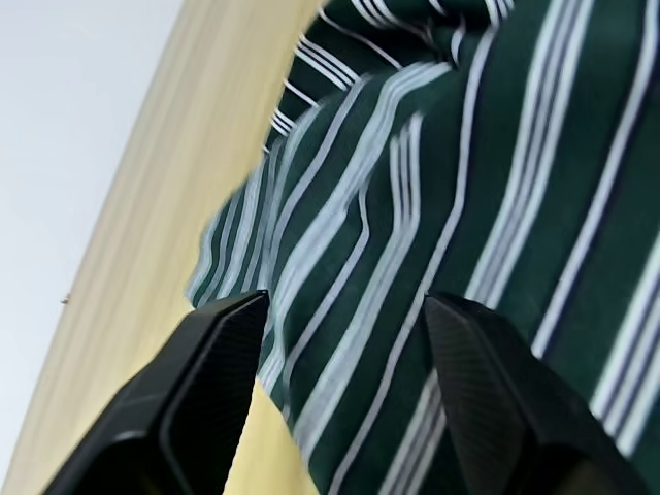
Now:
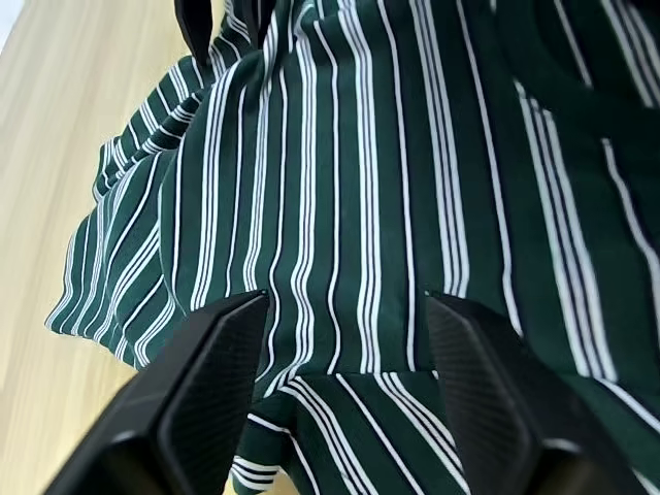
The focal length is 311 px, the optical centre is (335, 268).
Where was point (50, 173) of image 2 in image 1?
[269, 86]
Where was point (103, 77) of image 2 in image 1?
out of view
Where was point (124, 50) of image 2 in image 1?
out of view
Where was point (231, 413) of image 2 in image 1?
on the gripper
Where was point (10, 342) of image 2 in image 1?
hidden
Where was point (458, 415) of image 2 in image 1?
on the gripper
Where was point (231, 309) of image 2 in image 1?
on the gripper
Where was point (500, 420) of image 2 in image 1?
on the gripper
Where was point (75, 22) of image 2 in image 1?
out of view
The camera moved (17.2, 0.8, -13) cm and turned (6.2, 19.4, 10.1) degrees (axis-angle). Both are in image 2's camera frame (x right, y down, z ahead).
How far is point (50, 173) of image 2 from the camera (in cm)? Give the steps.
Match in image 1: (269, 86)
Lens distortion: small
With the camera's turn undone = (269, 86) rotated by (-6.2, -19.4, -10.1) degrees = (120, 129)
Parallax in x = 120 − 50 = 70 px
Pixels from centre = 120 − 335 = -215 px
Depth = (focal length × move right − pixels from centre × move ahead) / parallax = (311 × 17.2 − (-215) × (-13)) / 70 = (5349.2 − 2795) / 70 = 2554.2 / 70 = 36.5 cm
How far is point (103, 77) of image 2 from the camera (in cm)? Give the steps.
Match in image 1: out of view, so can't triangulate
Estimated depth ≈ 36.7 cm
